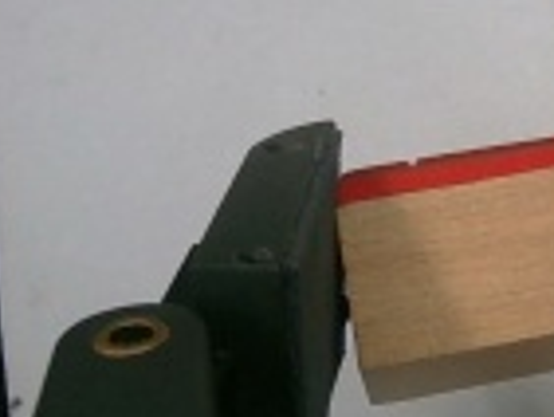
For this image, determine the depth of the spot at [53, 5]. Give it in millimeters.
210mm
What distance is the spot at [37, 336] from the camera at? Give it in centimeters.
16.4cm
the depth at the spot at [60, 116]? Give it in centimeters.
19.1cm
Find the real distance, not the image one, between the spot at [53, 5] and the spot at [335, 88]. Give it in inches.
2.9in
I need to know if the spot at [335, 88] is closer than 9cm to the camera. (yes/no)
no
